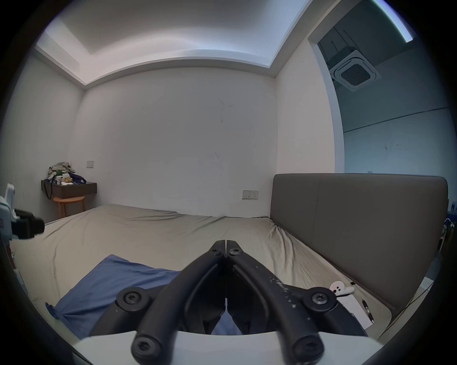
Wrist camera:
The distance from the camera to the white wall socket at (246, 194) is 1.46 metres.
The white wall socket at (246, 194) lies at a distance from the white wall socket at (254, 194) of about 0.09 metres.
